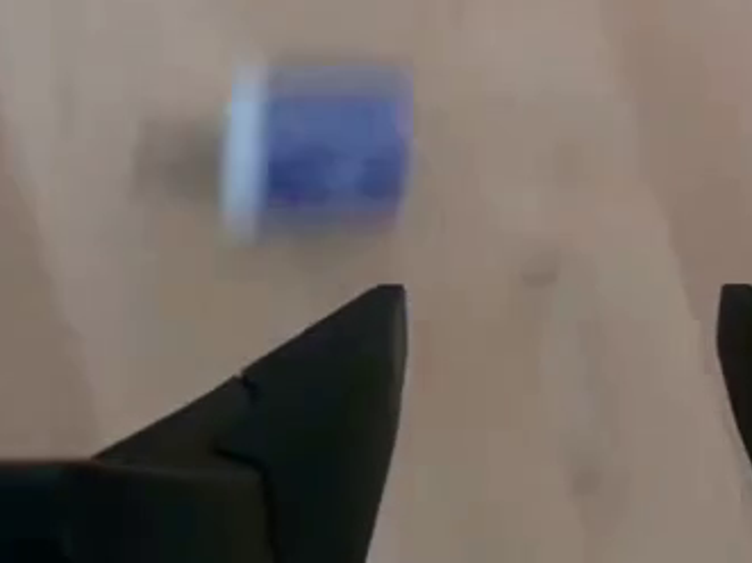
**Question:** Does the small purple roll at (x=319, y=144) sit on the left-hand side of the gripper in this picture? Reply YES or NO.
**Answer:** YES

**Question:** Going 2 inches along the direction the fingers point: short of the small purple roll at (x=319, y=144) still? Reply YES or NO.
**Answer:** NO

